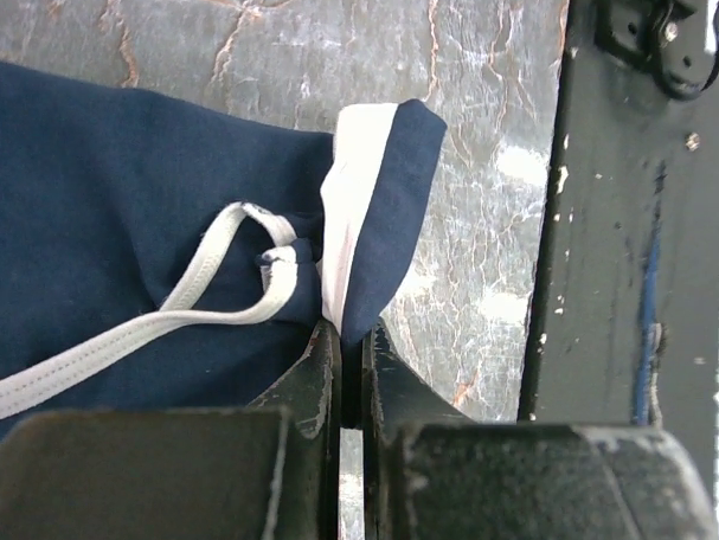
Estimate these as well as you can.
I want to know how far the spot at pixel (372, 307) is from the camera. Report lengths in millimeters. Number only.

126

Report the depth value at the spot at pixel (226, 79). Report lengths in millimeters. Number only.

153

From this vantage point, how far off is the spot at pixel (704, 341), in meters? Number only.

0.228

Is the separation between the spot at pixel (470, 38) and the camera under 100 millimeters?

no

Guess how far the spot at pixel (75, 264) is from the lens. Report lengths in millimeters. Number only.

127

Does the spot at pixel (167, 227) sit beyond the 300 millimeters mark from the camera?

no

